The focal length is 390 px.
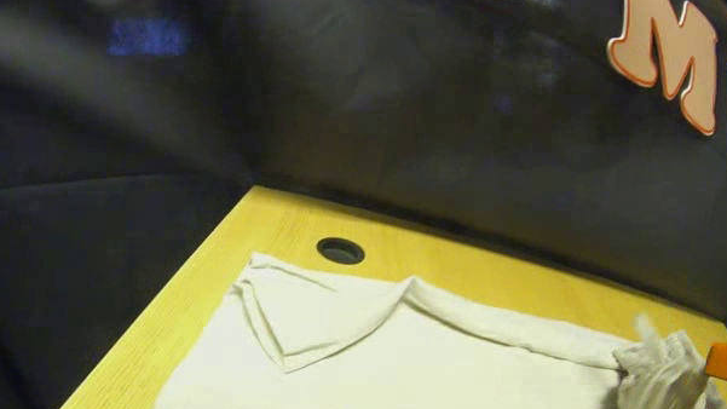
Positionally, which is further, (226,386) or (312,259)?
(312,259)

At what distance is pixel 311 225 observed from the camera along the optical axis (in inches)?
19.17

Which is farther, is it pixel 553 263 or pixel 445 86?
pixel 553 263

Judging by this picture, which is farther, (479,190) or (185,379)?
(479,190)

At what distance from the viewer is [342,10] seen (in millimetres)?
380

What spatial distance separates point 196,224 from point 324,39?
1.109 feet

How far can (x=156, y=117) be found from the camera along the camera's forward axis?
1.390ft

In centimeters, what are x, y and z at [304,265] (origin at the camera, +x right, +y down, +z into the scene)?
(-6.1, 7.2, 39.3)

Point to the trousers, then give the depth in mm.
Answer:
(436,404), 251 mm

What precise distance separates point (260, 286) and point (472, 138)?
32.1cm

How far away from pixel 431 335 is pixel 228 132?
369 mm

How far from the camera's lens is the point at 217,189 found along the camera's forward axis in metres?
0.52

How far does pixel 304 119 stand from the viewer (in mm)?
466

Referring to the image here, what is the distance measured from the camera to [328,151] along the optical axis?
0.49 meters

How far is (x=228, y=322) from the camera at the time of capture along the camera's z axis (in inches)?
10.74

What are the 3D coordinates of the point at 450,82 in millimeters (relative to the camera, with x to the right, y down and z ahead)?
(109, -160, 427)

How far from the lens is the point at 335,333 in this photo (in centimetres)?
29.1

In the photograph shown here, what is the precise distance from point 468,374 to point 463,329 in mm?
60

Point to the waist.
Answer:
(659,398)
